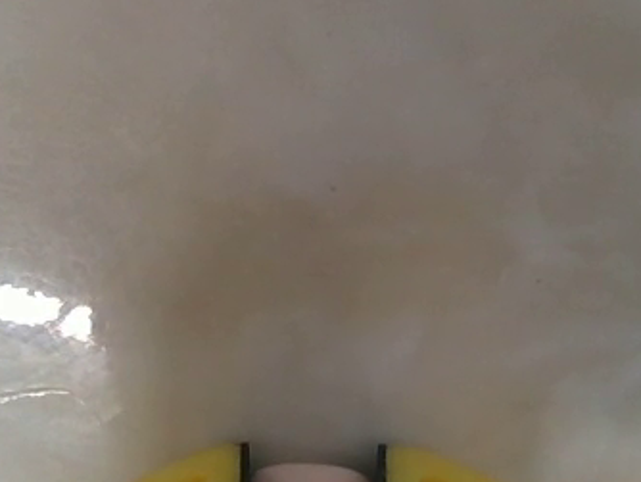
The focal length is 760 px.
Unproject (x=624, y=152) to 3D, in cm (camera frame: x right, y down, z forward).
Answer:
(3.3, -1.0, 8.2)

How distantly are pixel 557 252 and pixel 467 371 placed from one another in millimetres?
18

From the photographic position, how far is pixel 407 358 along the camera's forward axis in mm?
90

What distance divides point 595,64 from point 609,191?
14 mm

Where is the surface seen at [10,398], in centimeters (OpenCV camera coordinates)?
(-3.7, 1.9, 9.1)

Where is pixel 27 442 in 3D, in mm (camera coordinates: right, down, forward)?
(-36, 25, 93)

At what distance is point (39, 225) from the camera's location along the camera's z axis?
8.4 cm

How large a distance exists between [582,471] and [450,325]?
1.06 inches

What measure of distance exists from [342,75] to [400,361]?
3.4cm

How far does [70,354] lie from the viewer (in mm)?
89

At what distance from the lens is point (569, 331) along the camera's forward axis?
0.09 metres

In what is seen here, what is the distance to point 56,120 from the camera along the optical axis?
80mm

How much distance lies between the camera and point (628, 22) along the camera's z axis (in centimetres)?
7.8

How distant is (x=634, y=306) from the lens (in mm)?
88

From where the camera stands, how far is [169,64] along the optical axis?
3.08 inches

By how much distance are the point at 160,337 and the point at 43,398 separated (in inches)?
0.66

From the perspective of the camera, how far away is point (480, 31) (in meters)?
0.08
